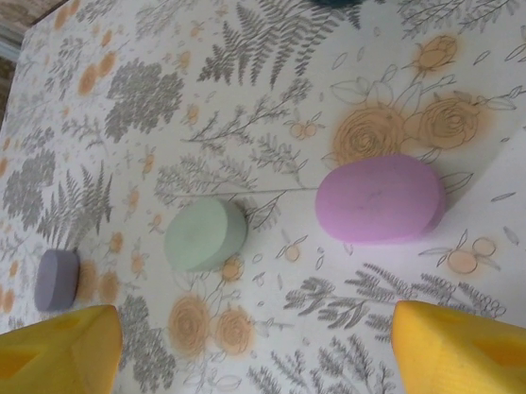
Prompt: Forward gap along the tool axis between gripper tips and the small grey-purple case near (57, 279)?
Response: 0.201 meters

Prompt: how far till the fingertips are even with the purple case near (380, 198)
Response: 0.078 meters

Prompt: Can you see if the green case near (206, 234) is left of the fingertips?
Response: Yes

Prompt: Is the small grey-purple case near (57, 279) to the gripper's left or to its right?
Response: Left

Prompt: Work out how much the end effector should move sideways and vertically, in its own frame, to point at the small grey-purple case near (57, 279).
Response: 0.180 meters left, then 0.154 meters down

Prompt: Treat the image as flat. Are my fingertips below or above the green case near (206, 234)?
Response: Below

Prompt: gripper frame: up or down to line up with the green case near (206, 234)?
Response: Down

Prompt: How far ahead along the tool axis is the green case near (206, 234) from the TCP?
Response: 0.126 meters

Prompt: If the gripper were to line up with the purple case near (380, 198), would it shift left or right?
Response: Right

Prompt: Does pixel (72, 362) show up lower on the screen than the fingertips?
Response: Yes

